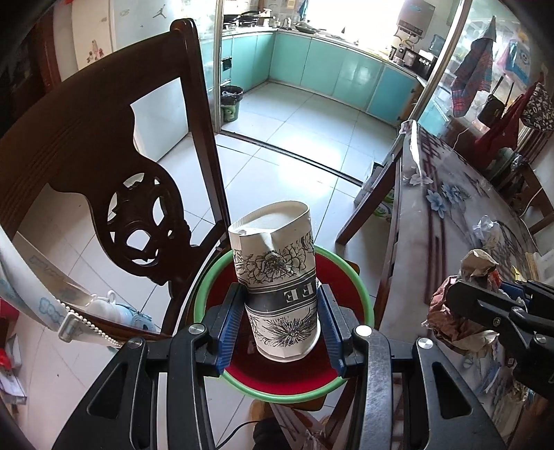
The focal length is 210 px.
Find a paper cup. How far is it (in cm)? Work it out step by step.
Position in the image: (277, 273)
Opposite edges: (246, 287), (315, 277)
Size in pixels = sqrt((315 - 246)**2 + (287 - 277)**2) = 70 px
Physical size ~ 3.8 cm
Distance from the camera = focal length * physical size / size in pixels = 210 * 3.8 / 70 = 11.4 cm
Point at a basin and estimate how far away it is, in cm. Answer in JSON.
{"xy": [364, 296], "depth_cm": 28.3}
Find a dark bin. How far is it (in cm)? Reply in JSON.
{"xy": [230, 104], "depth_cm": 147.2}
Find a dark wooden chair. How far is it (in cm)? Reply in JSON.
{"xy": [104, 145], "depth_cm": 17.2}
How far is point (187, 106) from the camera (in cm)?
29.1
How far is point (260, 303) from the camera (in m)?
0.11
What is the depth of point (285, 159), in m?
1.44
